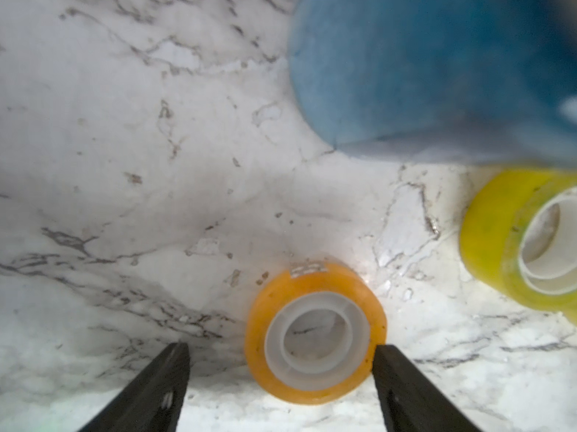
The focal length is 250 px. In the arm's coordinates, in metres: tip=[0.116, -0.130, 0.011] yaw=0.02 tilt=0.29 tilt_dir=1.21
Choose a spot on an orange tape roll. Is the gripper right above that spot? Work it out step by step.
Orange tape roll: at (315, 334)
Spot straight below the gripper: (280, 356)
Error right in the image ≈ 0.014 m
Error up in the image ≈ 0.005 m
Image right, in the arm's axes = (cos(yaw), sin(yaw)) = (cos(0.02), sin(0.02)) = (1.000, 0.020)
Image up, in the arm's axes = (-sin(yaw), cos(yaw)) = (-0.020, 1.000)
Move = error right × image right + error up × image up = 0.014 × (1.000, 0.020) + 0.005 × (-0.020, 1.000) = (0.014, 0.005) m
Target = tip + move = (0.116, -0.130) + (0.014, 0.005) = (0.130, -0.125) m
Distance to move = √(0.014² + 0.005²) = 0.015 m
Lined up (within 0.02 m)? 0.015 < 0.02, so yes
